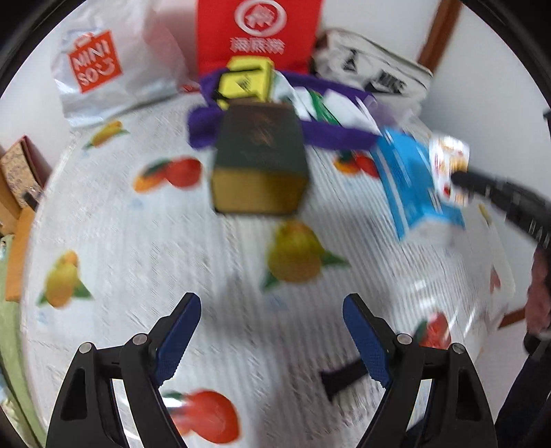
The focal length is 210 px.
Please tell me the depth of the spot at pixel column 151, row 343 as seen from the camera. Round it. roughly 7 centimeters
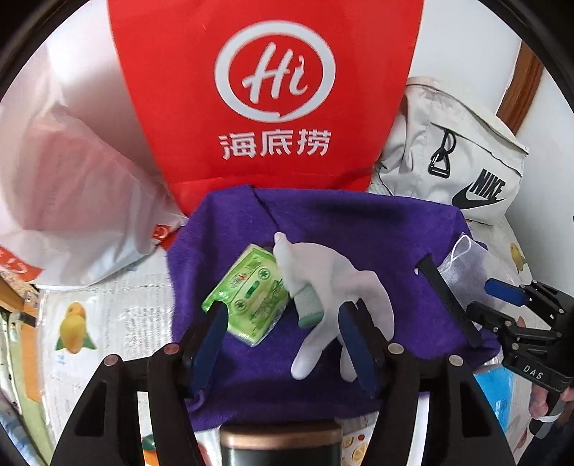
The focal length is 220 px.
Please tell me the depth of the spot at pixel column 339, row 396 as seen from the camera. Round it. roughly 14 centimeters
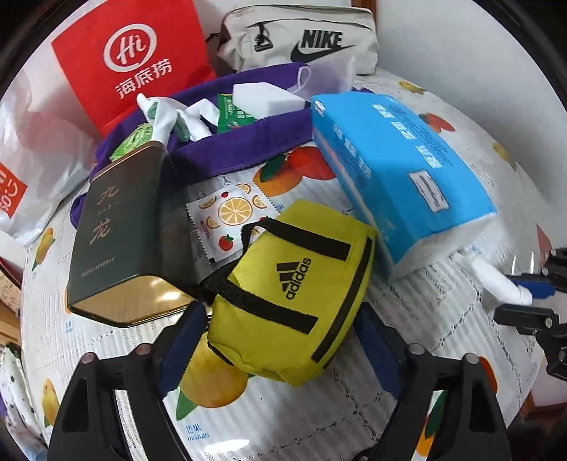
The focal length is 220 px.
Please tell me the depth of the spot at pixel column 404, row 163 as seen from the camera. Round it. roughly 10 centimeters
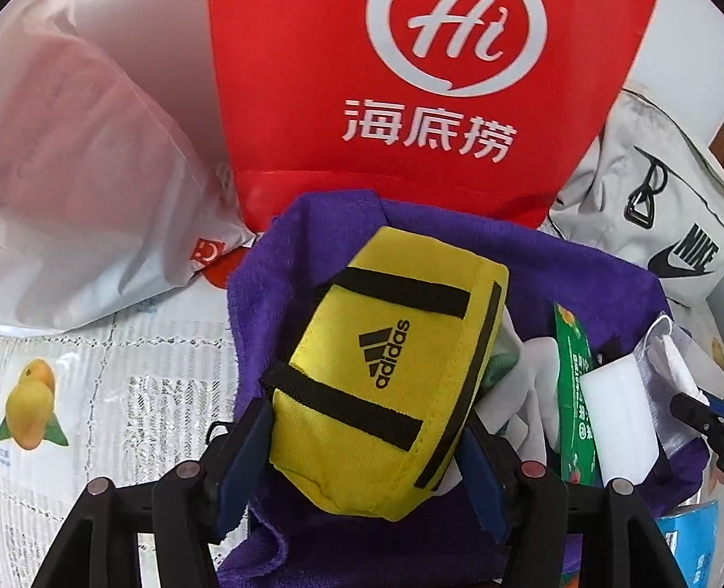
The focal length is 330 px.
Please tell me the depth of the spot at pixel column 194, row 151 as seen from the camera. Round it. roughly 17 centimeters
